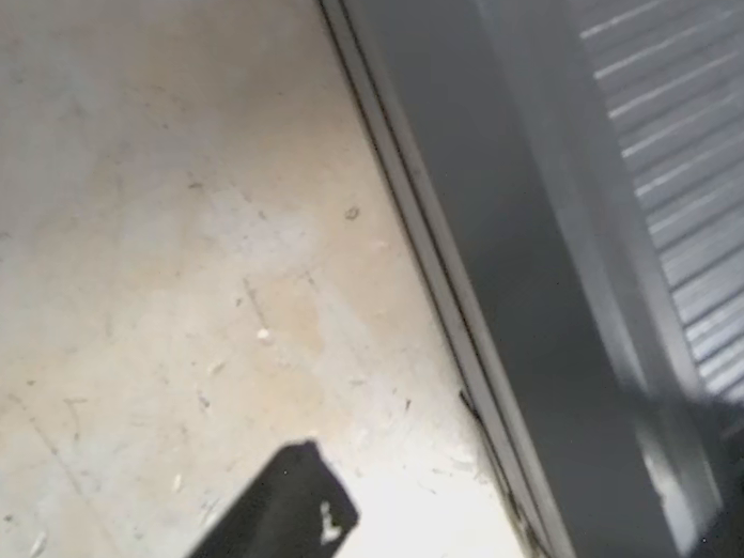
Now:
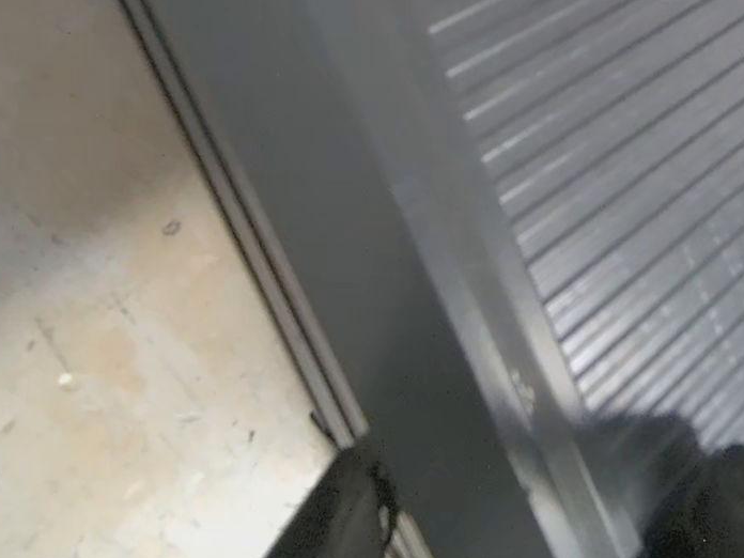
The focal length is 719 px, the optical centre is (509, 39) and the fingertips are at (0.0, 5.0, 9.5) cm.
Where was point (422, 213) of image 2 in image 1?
[579, 233]
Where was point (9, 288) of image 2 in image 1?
[225, 251]
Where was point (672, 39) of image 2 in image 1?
out of view
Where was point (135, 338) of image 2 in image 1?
[318, 305]
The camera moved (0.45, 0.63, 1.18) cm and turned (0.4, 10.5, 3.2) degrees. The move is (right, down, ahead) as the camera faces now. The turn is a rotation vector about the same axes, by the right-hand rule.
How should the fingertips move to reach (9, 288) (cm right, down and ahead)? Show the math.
Match in image 1: (225, 251)
Lens distortion: small
Corrected for the turn = (225, 251) rotated by (-0.4, -10.5, -3.2) degrees = (72, 298)
Disparity in x = 72 − 9 = 63 px
Pixels from centre = 72 − 509 = -437 px
Depth = (focal length × move right − pixels from centre × move ahead) / disparity = (719 × 0.45 − (-437) × 1.18) / 63 = (323.55 − (-515.66)) / 63 = 839.21 / 63 = 13.3 cm
Right of the camera ≈ -9.3 cm
Down from the camera ≈ 4.3 cm
Offset = (right, down, depth) − fingertips = (-9.3, 4.3, 13.3) − (0.0, 5.0, 9.5) = (-9.3, -0.7, 3.8) cm
Is that point where the fingertips would close? no
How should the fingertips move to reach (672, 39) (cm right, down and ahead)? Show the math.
Match in image 1: out of view, so can't triangulate
Depth by eye ≈ 8.7 cm
Right of the camera = (x − centre x) × depth / focal length = (672 − 509) × 8.7 / 719 = 2.0 cm
Down from the camera = (y − centre y) × depth / focal length = (39 − 39) × 8.7 / 719 = 0.0 cm
Offset = (right, down, depth) − fingertips = (2.0, 0.0, 8.7) − (0.0, 5.0, 9.5) = (2.0, -5.0, -0.8) cm
Is that point where the fingertips would close? no
